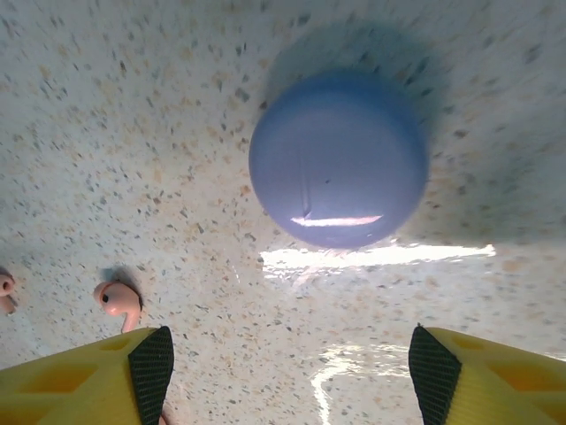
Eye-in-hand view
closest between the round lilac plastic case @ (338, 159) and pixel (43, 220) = round lilac plastic case @ (338, 159)
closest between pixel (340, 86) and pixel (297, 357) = pixel (340, 86)
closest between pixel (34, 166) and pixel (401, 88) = pixel (401, 88)
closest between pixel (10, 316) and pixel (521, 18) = pixel (521, 18)
